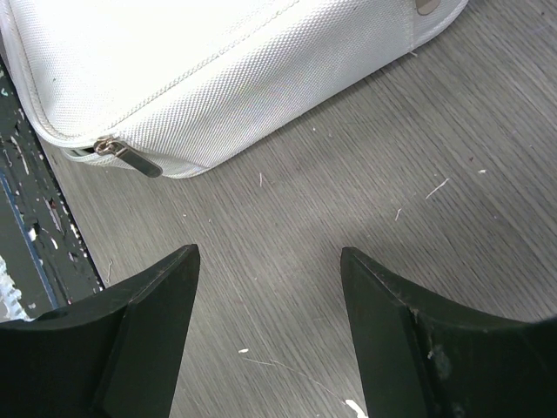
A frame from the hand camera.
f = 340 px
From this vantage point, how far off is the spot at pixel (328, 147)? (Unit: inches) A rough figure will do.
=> 9 in
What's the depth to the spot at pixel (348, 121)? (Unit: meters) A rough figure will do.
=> 0.22 m
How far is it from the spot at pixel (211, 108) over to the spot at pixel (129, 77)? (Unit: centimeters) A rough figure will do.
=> 4 cm
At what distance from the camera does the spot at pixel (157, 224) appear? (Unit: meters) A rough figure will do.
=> 0.28 m
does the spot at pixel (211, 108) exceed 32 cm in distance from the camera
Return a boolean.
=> False
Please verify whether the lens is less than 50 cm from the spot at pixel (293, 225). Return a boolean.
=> True
